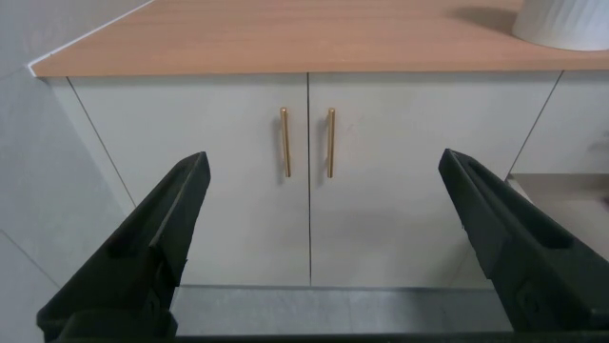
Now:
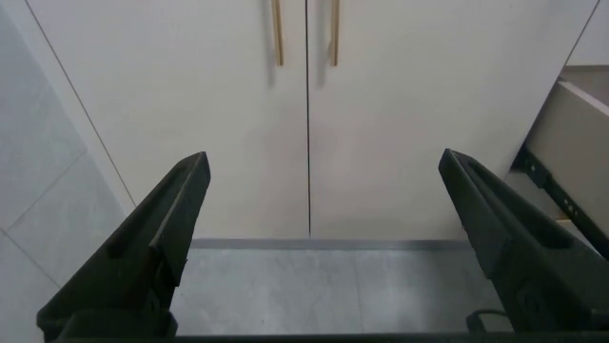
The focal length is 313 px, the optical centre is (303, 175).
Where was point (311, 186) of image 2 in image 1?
[312, 249]
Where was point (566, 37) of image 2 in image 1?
[510, 157]
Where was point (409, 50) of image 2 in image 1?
[389, 164]
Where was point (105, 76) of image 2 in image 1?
[149, 177]
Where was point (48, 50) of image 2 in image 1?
[106, 161]
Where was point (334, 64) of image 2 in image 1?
[330, 176]
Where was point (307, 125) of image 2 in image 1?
[309, 210]
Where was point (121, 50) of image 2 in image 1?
[163, 162]
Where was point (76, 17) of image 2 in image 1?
[131, 142]
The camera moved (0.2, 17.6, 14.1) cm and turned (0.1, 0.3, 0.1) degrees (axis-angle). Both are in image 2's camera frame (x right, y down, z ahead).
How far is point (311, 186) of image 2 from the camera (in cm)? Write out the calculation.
Match in image 1: (312, 249)
Lens distortion: small
Corrected for the turn = (312, 249) rotated by (-0.1, -0.3, -0.1) degrees = (310, 250)
Disparity in y = 250 − 186 = 64 px
Pixels from centre = 250 − 175 = 75 px
Depth = (focal length × move down − pixels from centre × move ahead) ÷ disparity = (313 × 17.6 − 75 × 14.1) ÷ 64 = (5508.8 − 1057.5) ÷ 64 = 4451.3 ÷ 64 = 69.6 cm
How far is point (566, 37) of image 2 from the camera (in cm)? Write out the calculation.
Match in image 1: (510, 157)
Lens distortion: small
Corrected for the turn = (510, 157) rotated by (-0.1, -0.3, -0.1) degrees = (508, 157)
Disparity in y = 157 − 37 = 120 px
Pixels from centre = 157 − 175 = -18 px
Depth = (focal length × move down − pixels from centre × move ahead) ÷ disparity = (313 × 17.6 − (-18) × 14.1) ÷ 120 = (5508.8 − (-253.8)) ÷ 120 = 5762.6 ÷ 120 = 48.0 cm
